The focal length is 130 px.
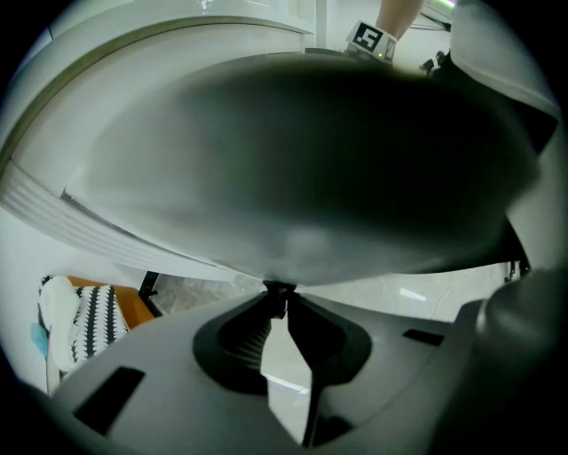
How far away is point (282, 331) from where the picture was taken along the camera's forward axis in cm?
50.7

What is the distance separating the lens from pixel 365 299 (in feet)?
1.77

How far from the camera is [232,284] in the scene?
0.61 metres

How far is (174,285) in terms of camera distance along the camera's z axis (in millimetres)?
616

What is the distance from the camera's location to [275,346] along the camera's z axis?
48.3 cm

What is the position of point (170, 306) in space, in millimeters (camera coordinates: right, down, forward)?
(-636, 449, 571)

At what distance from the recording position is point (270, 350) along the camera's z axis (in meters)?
0.48

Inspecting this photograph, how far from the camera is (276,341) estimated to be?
0.49 metres

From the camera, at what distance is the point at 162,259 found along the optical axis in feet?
0.80

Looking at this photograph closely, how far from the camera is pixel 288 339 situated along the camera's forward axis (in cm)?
49.0
